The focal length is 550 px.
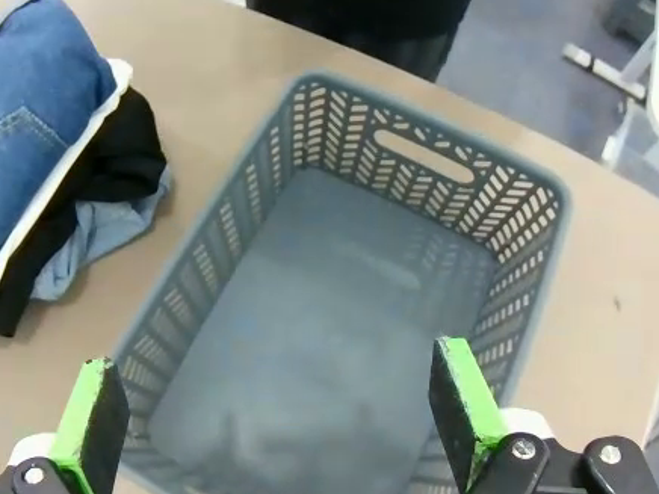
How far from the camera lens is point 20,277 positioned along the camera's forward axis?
0.36 meters

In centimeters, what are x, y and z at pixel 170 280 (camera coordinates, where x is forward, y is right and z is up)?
(32.6, -9.7, -2.1)

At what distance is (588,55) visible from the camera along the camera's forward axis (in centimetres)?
177.2

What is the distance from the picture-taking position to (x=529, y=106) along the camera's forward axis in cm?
167.9

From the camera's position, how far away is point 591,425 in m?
0.43

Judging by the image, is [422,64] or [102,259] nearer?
[102,259]

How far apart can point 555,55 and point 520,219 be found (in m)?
1.66

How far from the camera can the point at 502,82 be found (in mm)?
1706

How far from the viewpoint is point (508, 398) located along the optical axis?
12.13 inches

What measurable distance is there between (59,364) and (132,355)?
0.14 m

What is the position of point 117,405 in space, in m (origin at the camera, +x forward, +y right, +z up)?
(0.126, -0.052, -0.040)

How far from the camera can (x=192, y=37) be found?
1.803ft

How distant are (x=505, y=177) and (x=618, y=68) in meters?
1.82

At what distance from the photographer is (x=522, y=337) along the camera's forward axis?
32.6 centimetres

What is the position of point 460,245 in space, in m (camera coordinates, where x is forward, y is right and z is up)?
(0.478, 0.116, 0.001)

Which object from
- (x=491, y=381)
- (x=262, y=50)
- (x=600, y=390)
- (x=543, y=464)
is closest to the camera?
(x=543, y=464)

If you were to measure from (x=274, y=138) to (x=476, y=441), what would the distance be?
0.32 metres

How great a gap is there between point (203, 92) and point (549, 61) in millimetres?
1623

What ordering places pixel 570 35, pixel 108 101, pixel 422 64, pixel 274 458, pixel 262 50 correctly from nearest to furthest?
pixel 108 101 → pixel 274 458 → pixel 262 50 → pixel 422 64 → pixel 570 35

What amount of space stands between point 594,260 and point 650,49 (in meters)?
1.49

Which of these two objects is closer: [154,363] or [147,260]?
[154,363]

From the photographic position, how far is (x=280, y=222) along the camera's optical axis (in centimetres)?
47.2

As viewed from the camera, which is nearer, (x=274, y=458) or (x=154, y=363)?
(x=154, y=363)
